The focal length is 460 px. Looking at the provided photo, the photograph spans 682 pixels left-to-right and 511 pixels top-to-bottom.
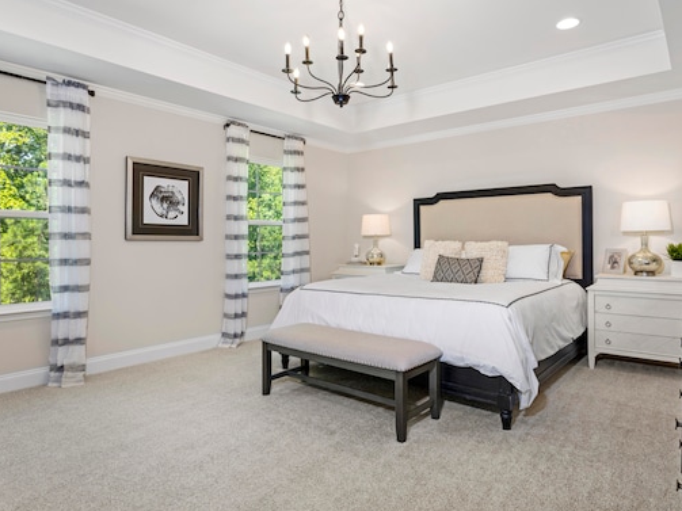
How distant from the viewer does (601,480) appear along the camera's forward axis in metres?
2.01

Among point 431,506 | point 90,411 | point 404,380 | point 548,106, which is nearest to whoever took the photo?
point 431,506

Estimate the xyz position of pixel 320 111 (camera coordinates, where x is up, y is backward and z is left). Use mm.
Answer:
(1575, -5103, 217)

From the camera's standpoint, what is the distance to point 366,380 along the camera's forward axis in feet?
11.5

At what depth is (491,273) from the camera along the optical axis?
4.03 meters

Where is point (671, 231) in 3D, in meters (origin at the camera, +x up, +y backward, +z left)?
(0.21, -3.94, -2.91)

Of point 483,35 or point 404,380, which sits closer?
point 404,380

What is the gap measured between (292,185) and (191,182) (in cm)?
119

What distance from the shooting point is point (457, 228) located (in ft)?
17.0

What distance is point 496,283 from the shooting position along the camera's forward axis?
383 cm

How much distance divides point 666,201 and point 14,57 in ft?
17.1

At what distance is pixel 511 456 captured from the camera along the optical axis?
7.46 ft

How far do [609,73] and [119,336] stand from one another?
468cm

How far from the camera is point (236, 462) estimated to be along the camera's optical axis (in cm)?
228

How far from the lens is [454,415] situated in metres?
2.83

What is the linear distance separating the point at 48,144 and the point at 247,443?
111 inches

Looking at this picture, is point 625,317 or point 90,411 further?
point 625,317

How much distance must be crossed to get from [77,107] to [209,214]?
57.8 inches

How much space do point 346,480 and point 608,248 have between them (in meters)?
3.51

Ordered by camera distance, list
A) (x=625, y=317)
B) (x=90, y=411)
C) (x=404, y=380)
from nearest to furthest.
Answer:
(x=404, y=380)
(x=90, y=411)
(x=625, y=317)

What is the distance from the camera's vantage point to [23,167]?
11.9 ft

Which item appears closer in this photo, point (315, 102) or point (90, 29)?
point (90, 29)

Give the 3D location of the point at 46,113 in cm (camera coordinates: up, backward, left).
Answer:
(109, -367, 226)
